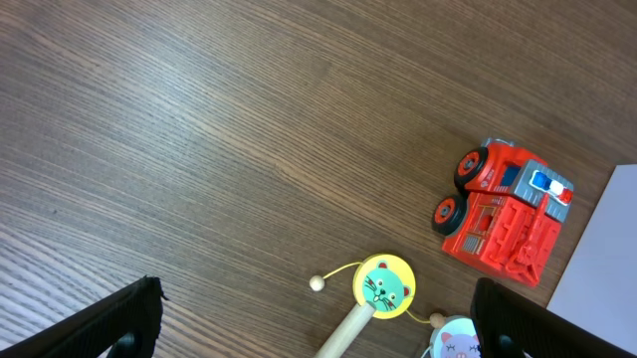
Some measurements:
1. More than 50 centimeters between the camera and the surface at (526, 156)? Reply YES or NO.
NO
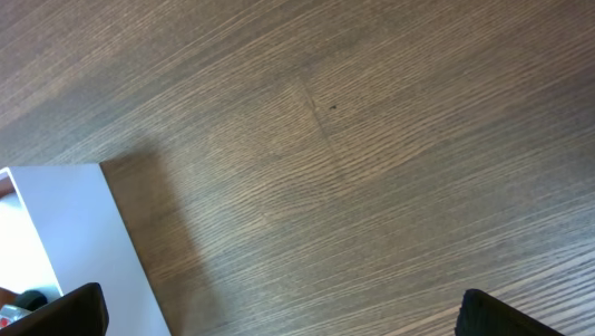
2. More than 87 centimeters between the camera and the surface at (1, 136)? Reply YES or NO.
NO
